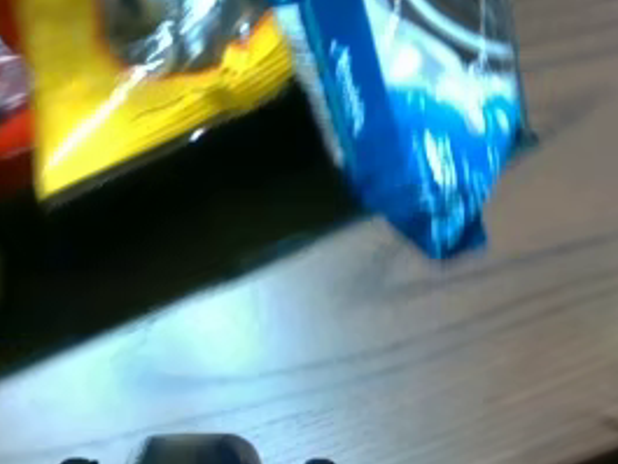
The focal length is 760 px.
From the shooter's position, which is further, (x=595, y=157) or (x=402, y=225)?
(x=595, y=157)

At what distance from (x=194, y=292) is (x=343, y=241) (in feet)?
0.38

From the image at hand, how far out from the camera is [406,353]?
31.8cm

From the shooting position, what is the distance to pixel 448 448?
354 millimetres

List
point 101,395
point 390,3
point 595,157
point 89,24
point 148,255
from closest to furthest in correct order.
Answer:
point 390,3 → point 89,24 → point 148,255 → point 101,395 → point 595,157

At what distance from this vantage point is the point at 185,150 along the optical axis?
209 mm

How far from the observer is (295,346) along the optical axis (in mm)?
297

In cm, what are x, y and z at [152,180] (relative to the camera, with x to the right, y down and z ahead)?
(-4.3, -1.4, 20.5)

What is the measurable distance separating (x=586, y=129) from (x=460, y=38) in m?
0.17

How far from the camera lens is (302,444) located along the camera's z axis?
323 mm

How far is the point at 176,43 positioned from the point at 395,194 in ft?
0.20

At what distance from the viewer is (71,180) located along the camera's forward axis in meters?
0.18

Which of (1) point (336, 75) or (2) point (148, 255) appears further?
(2) point (148, 255)

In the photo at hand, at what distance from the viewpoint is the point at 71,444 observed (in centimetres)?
28.3

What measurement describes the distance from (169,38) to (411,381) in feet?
0.67

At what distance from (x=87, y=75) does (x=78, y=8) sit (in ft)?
0.05

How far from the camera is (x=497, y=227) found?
303 millimetres

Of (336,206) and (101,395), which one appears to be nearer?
(336,206)

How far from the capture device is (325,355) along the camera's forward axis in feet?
1.00

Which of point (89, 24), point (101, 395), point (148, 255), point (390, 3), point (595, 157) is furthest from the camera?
point (595, 157)

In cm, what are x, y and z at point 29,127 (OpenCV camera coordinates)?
(-6.9, -2.6, 17.9)

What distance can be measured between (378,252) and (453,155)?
136 mm

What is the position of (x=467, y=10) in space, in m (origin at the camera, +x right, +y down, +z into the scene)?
(0.028, -0.040, 0.143)
